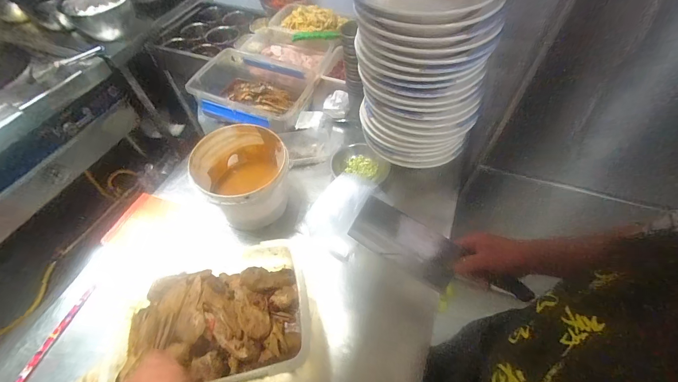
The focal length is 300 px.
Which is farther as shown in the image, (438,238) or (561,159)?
(561,159)

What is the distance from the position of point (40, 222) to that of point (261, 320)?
4.724ft

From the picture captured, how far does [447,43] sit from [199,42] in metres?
1.241

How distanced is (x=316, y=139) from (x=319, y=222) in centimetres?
28.9

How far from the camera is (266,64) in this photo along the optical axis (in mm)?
1005

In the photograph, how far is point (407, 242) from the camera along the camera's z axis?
0.556 m

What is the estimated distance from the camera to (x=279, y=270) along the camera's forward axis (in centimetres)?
70.1

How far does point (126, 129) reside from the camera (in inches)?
58.55

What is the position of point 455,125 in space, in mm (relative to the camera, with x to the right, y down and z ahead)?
(273, -152, 704)

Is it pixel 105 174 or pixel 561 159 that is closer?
pixel 561 159

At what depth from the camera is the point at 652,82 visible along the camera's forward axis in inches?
22.09

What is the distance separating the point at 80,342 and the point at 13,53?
46.36 inches

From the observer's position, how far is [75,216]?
1454mm

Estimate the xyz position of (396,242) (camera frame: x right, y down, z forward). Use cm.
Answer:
(10.8, 9.5, 55.9)

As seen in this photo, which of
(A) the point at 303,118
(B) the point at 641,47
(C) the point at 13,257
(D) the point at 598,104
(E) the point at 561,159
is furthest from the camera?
(C) the point at 13,257

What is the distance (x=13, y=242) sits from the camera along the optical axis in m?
1.303

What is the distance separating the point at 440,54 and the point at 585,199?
579 mm

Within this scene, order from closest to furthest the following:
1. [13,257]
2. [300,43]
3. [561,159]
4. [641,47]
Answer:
[641,47]
[561,159]
[300,43]
[13,257]

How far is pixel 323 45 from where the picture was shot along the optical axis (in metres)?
1.108

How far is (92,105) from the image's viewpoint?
4.158 ft

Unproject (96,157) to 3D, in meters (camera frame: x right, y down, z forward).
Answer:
(-1.107, -0.155, 1.375)

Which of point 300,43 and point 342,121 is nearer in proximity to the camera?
point 342,121

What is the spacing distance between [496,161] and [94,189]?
1772 mm
